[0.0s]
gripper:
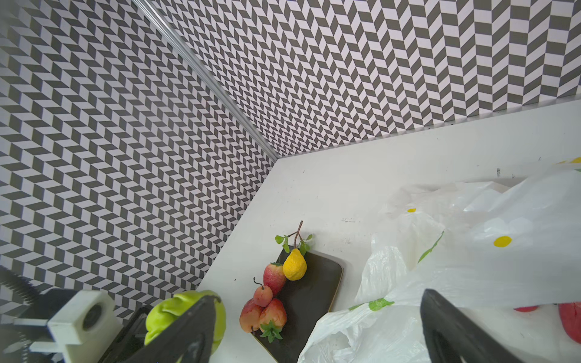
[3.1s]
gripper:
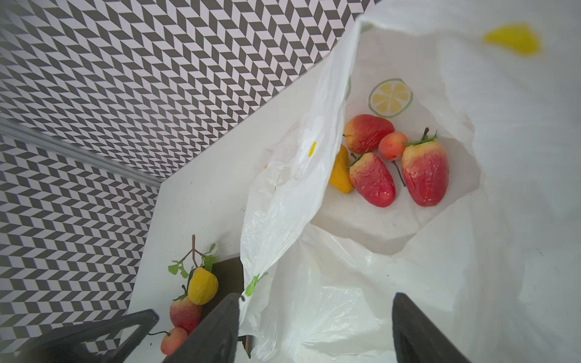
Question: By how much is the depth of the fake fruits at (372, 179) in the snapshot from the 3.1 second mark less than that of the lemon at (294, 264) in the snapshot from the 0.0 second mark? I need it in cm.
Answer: 16.4

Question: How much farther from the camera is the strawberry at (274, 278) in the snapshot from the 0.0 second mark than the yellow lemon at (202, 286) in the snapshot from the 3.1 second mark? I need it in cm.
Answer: 7.1

